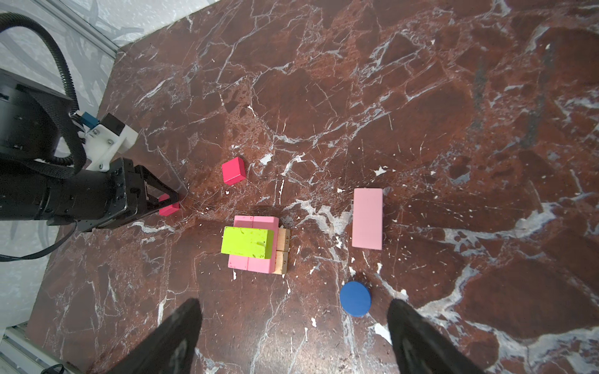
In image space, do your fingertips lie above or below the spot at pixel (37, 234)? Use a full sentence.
The fingertips appear below the spot at pixel (37, 234) in the image.
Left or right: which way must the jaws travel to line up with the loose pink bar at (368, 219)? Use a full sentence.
For alignment with the loose pink bar at (368, 219), the direction of travel is right.
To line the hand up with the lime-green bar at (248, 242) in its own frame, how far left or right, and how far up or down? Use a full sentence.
To center the lime-green bar at (248, 242) on the tool axis, the gripper moves 4.7 cm to the left and 7.0 cm down.
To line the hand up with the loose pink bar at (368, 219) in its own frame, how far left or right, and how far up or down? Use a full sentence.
The in-plane displacement from the gripper axis to the loose pink bar at (368, 219) amounts to 8.3 cm to the right and 4.0 cm down.
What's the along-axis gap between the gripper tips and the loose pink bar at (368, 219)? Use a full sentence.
The forward distance from the fingertips along the gripper's pointing direction to the loose pink bar at (368, 219) is 12.4 cm.
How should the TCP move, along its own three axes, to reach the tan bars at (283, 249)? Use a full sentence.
The fingertips will meet the tan bars at (283, 249) after a gripper-frame move of 0.8 cm to the left, 8.8 cm down and 13.4 cm forward.
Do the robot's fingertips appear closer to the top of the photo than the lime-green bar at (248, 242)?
No.
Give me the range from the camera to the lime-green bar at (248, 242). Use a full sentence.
Looking through the camera, the lime-green bar at (248, 242) is about 23.8 cm away.
